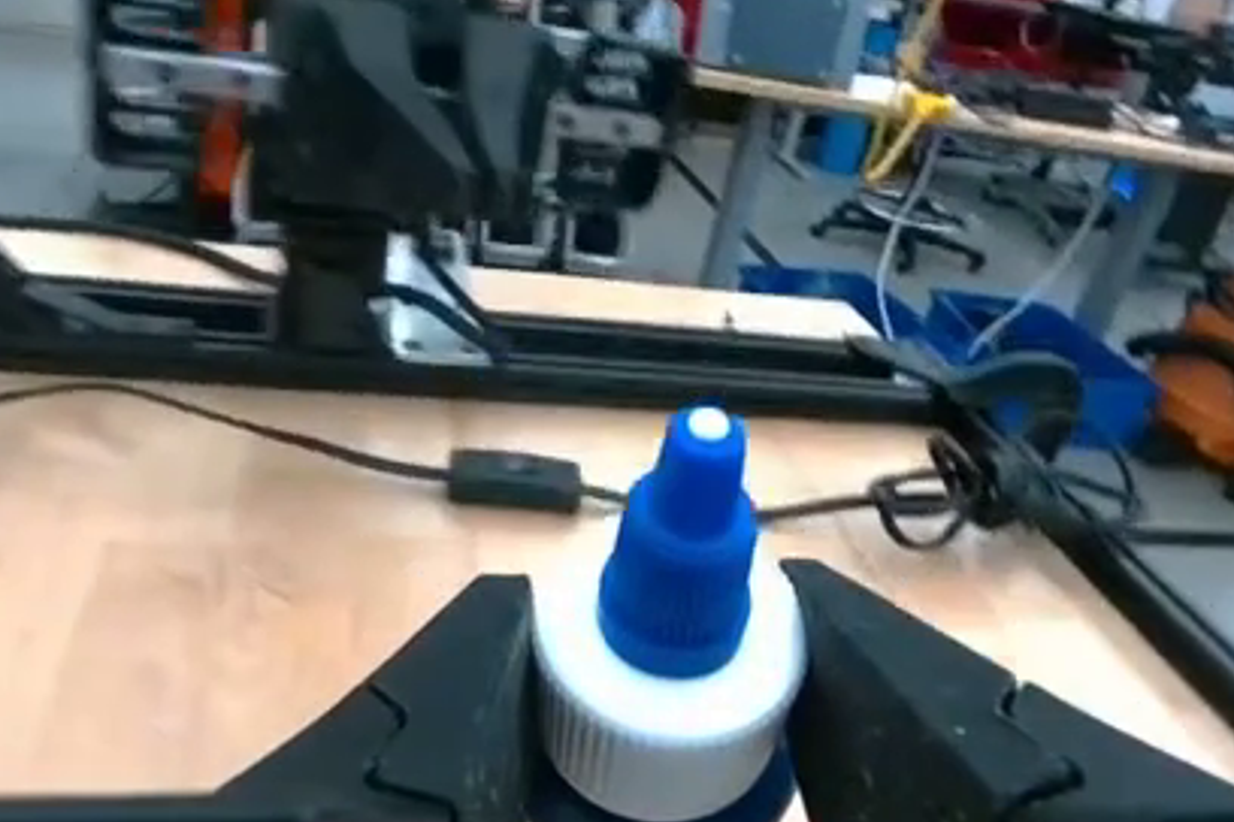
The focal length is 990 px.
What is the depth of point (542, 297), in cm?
61.9
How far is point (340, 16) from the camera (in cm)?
26.3
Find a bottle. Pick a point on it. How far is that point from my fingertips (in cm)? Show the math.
Where the fingertips would meet: pixel (657, 599), depth: about 10.9 cm
Bottle: pixel (666, 633), depth: about 8.8 cm
Ahead = object depth - fingertip depth = 8.8 - 10.9 = -2.1 cm
Right of the fingertips: about -0.1 cm
Down from the fingertips: about -0.1 cm
Total distance = sqrt(ahead^2 + right^2 + down^2) = sqrt((-2.1)^2 + (-0.1)^2 + (-0.1)^2) = 2.1 cm
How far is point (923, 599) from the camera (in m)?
0.430
